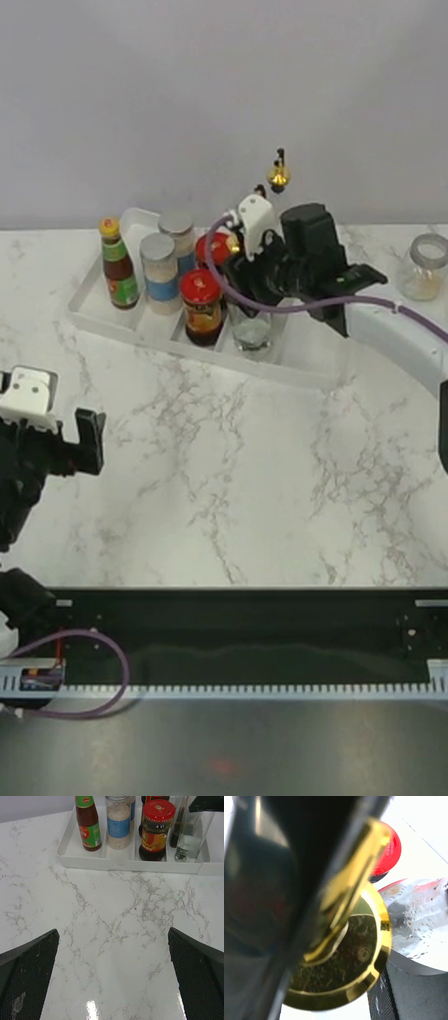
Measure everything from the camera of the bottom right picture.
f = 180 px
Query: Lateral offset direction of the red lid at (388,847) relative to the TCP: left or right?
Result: Pretty sure it's right.
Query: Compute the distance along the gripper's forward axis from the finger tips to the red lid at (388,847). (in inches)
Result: 3.6 in.
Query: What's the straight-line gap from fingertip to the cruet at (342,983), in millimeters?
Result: roughly 99 mm
